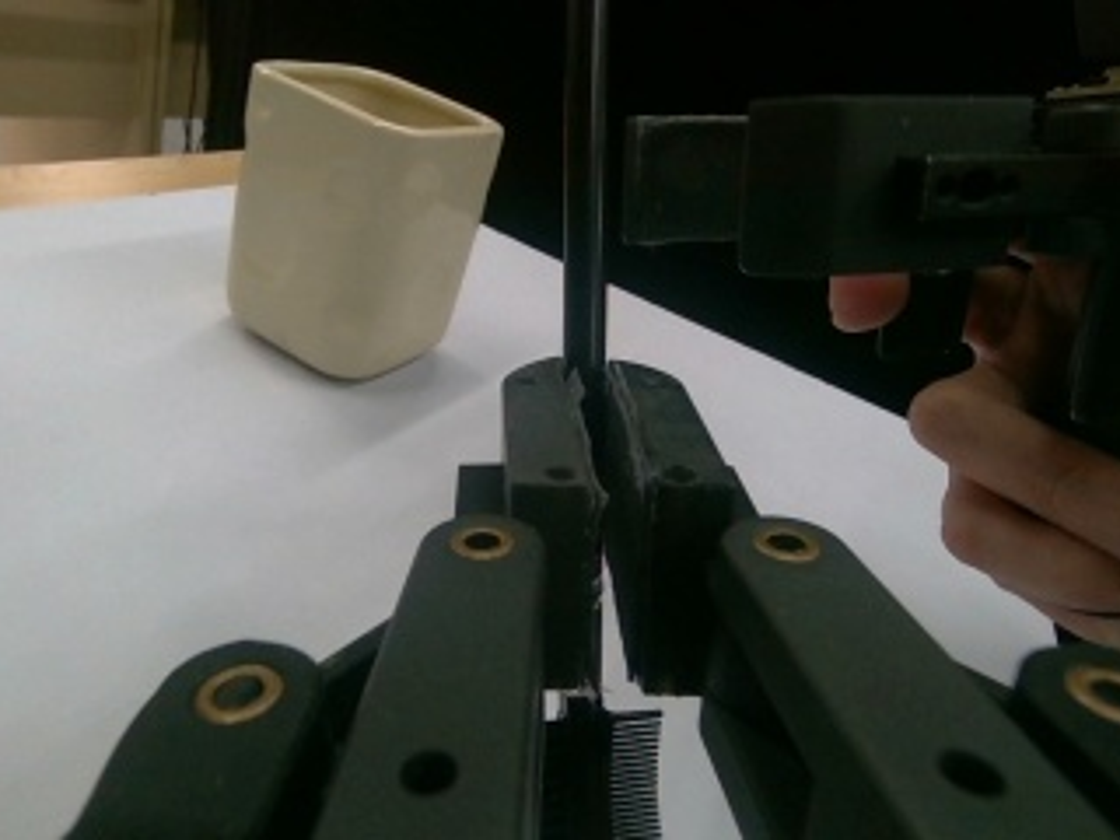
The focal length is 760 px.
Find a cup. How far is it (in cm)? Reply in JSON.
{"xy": [369, 155], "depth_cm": 26.8}
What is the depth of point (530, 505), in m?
0.082
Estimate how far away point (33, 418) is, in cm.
24.6
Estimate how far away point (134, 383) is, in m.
0.279
